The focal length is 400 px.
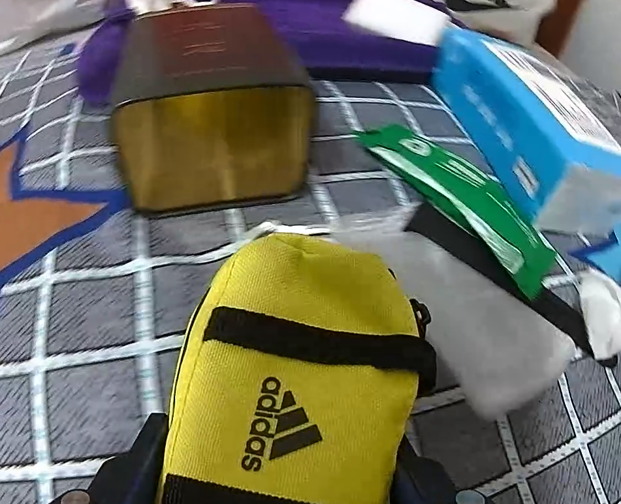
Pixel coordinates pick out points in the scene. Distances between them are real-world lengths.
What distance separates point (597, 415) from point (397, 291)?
133mm

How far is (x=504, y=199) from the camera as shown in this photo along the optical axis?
20.4 centimetres

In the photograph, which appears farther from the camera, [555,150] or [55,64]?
[55,64]

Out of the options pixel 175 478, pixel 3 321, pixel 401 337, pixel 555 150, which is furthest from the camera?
pixel 555 150

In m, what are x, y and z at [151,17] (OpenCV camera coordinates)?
(-0.083, -0.138, 0.186)

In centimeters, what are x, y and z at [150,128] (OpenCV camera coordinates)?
(-5.7, -4.8, 13.6)

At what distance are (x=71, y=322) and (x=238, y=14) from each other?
6.98 inches

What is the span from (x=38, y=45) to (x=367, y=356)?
41.3 centimetres

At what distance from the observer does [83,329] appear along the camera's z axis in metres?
0.13

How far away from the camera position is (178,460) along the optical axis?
79 mm

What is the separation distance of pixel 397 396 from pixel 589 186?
0.17 meters

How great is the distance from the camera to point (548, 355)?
0.513 feet

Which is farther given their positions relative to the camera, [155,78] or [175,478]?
[155,78]

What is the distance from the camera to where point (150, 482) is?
75mm

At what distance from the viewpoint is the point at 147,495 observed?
7.2cm

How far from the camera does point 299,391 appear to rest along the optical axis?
91 millimetres

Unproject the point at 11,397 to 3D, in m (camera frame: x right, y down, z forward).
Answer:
(-0.107, 0.048, 0.108)

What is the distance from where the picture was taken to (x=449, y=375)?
144 mm

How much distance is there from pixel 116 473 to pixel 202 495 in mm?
20

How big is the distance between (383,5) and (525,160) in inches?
7.82

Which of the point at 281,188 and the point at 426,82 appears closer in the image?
the point at 281,188

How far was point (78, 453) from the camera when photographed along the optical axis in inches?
4.03

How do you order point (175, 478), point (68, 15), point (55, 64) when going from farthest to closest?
point (68, 15)
point (55, 64)
point (175, 478)
